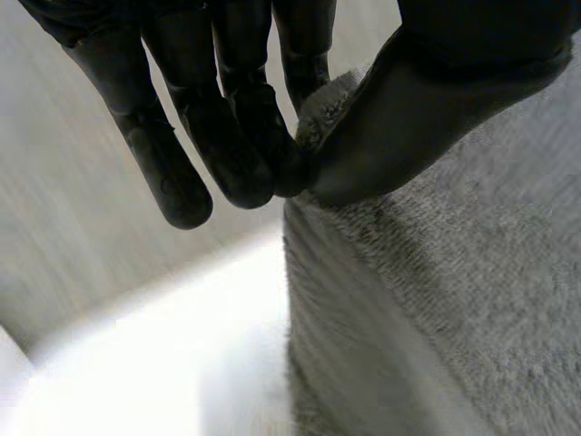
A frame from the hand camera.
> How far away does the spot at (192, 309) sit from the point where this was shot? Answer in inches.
18.9in
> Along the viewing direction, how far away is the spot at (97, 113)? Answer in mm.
467mm
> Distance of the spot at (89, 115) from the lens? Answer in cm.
46.4cm
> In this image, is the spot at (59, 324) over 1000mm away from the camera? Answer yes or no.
no
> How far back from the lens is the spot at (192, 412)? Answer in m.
0.335m
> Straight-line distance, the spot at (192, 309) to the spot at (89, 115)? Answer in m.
0.290m
